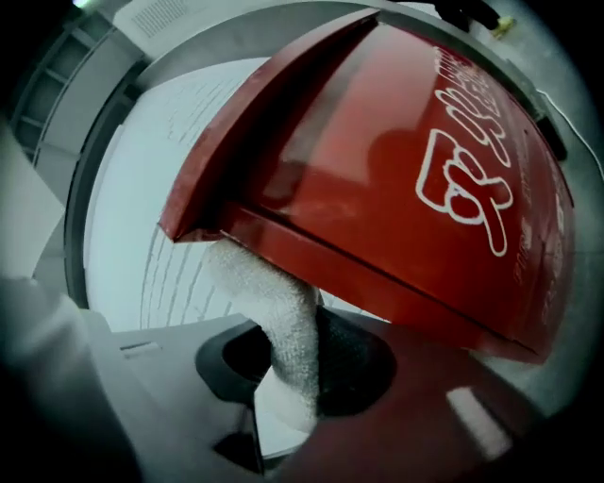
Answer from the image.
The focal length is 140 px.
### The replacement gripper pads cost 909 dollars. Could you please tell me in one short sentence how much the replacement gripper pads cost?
The replacement gripper pads cost 909 dollars.

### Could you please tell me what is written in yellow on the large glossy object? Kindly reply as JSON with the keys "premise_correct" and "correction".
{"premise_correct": false, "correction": "The large lettering on the glossy object is white, not yellow."}

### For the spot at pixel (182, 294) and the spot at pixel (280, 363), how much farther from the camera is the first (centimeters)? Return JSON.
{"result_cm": 26.2}

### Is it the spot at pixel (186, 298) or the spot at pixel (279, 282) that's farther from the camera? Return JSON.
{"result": "spot at pixel (186, 298)"}

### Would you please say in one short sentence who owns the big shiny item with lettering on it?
I'm sorry, but the photo can't show who owns it.

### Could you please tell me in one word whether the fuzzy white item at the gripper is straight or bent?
Bent

